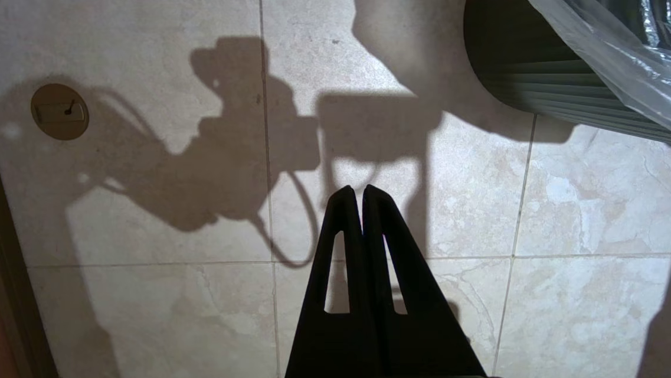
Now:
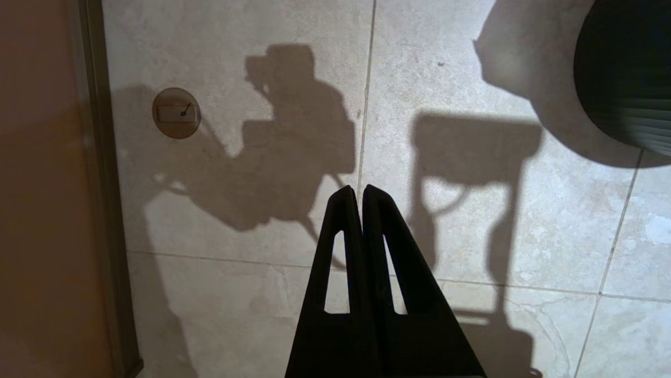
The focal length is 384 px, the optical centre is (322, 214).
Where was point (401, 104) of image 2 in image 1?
[300, 85]
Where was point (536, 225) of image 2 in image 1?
[448, 196]
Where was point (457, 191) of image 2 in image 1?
[367, 170]
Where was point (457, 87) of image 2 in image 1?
[354, 64]
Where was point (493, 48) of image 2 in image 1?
[385, 22]
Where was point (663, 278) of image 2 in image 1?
[566, 235]
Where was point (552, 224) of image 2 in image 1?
[462, 193]
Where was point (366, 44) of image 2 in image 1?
[257, 24]
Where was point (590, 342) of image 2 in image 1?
[509, 303]
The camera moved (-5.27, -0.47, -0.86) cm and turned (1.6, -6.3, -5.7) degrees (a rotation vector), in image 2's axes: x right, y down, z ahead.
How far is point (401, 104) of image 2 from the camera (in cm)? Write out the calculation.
Same point in image 1: (300, 85)
Lens distortion: small
Without the rotation = (300, 85) rotated by (-1.6, 6.3, 5.7) degrees = (355, 97)
Parallax in x = 355 − 401 = -46 px
Pixels from centre = 355 − 322 = 33 px
Depth = (focal length × move right − pixels from centre × move ahead) ÷ parallax = (384 × (-5.27) − 33 × (-0.86)) ÷ (-46) = (-2023.68 − (-28.38)) ÷ (-46) = -1995.3 ÷ (-46) = 43.4 cm
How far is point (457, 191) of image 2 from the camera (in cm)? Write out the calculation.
Same point in image 1: (367, 170)
Lens distortion: small
Without the rotation = (367, 170) rotated by (-1.6, 6.3, 5.7) degrees = (414, 187)
Parallax in x = 414 − 457 = -43 px
Pixels from centre = 414 − 322 = 92 px
Depth = (focal length × move right − pixels from centre × move ahead) ÷ parallax = (384 × (-5.27) − 92 × (-0.86)) ÷ (-43) = (-2023.68 − (-79.12)) ÷ (-43) = -1944.56 ÷ (-43) = 45.2 cm
